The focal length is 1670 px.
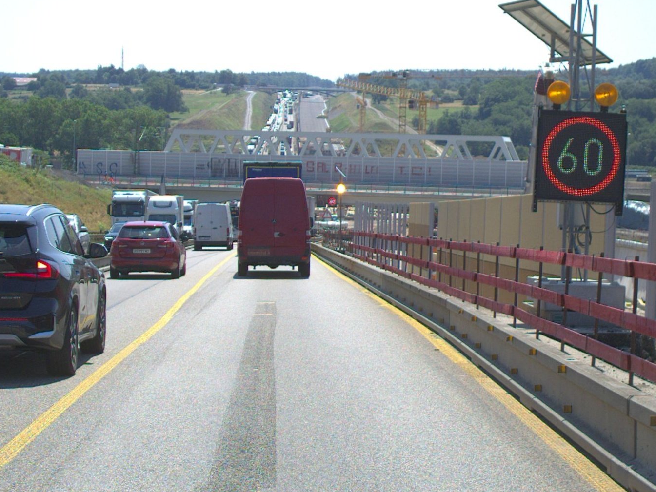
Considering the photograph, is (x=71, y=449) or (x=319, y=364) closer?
(x=71, y=449)

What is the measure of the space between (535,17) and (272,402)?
14.7 metres

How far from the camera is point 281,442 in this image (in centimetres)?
1127

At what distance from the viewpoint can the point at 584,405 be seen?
11.9m

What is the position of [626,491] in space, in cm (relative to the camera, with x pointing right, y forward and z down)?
(168, 947, 138)

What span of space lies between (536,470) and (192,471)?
82.3 inches

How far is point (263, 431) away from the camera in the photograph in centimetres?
1179

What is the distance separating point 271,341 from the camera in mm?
20453

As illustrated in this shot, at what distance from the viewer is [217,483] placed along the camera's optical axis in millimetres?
9486

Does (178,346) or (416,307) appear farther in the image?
(416,307)

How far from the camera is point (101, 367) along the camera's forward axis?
16.5 metres

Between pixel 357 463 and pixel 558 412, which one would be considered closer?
pixel 357 463

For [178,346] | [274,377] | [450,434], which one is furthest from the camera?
[178,346]

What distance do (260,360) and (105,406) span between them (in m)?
4.64

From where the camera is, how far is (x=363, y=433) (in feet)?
38.5

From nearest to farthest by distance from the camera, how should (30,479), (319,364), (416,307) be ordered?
(30,479) → (319,364) → (416,307)

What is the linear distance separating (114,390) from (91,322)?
1795 mm

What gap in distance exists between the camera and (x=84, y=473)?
9758mm

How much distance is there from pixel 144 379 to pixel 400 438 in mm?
4509

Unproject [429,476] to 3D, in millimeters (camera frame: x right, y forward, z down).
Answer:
(603, 9923, 1355)

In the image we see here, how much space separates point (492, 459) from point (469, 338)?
8.99 meters

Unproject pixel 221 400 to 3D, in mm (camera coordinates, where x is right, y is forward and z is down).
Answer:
(-886, 13835, 1267)

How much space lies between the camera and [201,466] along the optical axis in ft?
33.3
